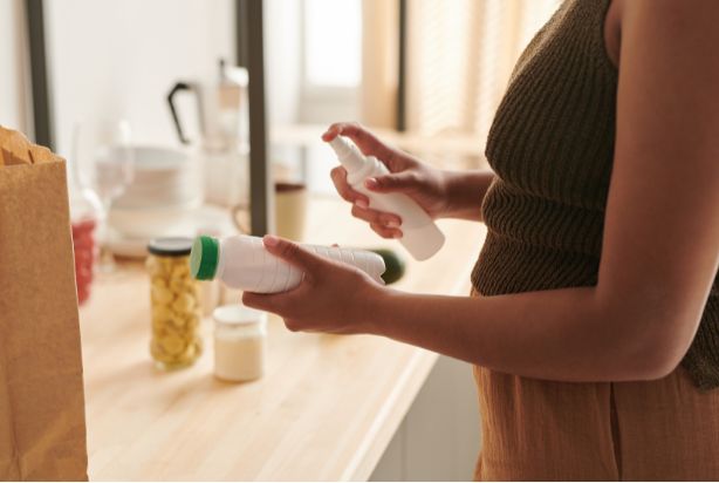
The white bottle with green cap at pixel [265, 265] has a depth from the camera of 1.21 metres.
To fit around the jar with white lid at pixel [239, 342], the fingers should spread 0.06 metres.
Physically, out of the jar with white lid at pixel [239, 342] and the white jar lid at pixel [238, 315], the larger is the jar with white lid.
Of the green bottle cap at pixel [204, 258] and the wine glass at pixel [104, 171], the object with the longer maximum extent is the wine glass.
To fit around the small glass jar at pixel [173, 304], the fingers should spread 0.05 metres.
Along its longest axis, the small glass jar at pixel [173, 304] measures 0.15 metres.
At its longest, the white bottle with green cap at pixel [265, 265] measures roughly 0.16 metres.
